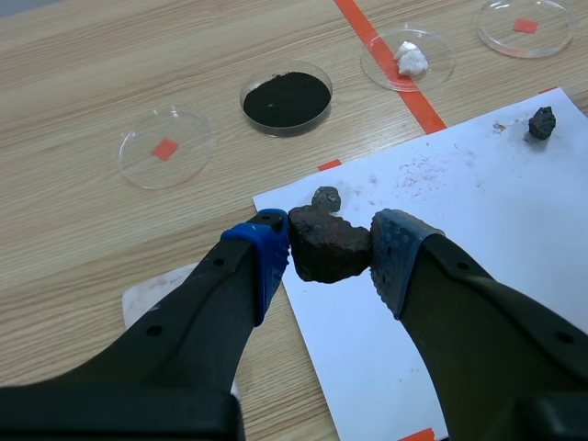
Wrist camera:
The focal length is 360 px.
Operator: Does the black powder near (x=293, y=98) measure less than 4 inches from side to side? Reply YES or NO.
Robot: YES
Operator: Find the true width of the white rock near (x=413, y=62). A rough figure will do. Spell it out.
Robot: one inch
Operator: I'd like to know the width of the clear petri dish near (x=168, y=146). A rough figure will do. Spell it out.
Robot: four inches
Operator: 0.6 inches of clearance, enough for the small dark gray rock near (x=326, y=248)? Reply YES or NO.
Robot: NO
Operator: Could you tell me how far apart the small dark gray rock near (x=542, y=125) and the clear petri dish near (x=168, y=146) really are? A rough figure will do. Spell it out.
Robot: thirteen inches
